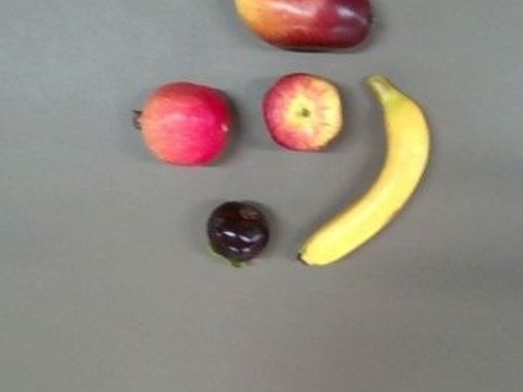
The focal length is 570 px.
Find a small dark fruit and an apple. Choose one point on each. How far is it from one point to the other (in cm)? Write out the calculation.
Small dark fruit: at (236, 226), depth: about 52.8 cm
Apple: at (305, 102), depth: about 48.5 cm
Offset across the image: about 12.2 cm
Depth offset = 52.8 - 48.5 = 4.3 cm
Straight-line distance = sqrt(offset across the image^2 + depth offset^2) = sqrt(12.2^2 + 4.3^2) = 12.9 cm
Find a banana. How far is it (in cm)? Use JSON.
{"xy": [395, 184], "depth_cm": 52.3}
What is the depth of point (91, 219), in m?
0.587
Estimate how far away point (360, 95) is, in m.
0.544
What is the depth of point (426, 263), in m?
0.583
